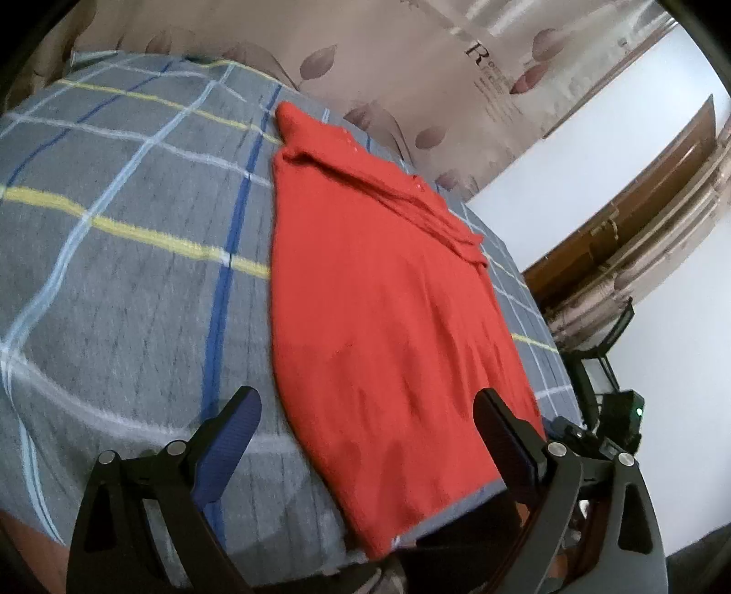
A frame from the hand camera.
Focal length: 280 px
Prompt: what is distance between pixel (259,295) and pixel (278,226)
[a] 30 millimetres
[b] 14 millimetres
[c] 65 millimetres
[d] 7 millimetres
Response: c

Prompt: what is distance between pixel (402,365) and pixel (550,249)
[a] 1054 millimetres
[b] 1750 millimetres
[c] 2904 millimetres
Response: a

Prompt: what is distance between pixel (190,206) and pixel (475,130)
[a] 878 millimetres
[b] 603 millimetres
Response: b

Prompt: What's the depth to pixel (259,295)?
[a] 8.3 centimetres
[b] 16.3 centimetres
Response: b

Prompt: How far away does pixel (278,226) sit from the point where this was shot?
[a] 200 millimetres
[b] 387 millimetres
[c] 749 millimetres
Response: a

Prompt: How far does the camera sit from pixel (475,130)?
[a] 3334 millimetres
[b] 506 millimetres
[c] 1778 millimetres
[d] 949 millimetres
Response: b

